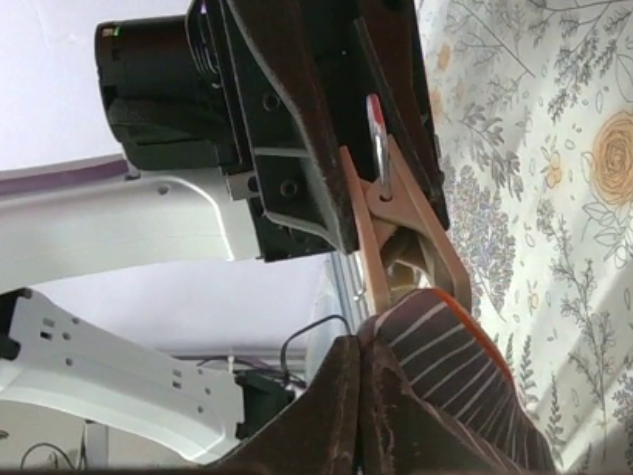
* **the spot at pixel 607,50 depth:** 29.1 centimetres
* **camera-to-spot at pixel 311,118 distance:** 18.6 centimetres
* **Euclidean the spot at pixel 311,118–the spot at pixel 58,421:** 94.3 centimetres
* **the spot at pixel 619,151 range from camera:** 27.9 centimetres
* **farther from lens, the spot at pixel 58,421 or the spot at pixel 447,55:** the spot at pixel 58,421
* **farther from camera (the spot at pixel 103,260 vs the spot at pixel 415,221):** the spot at pixel 103,260
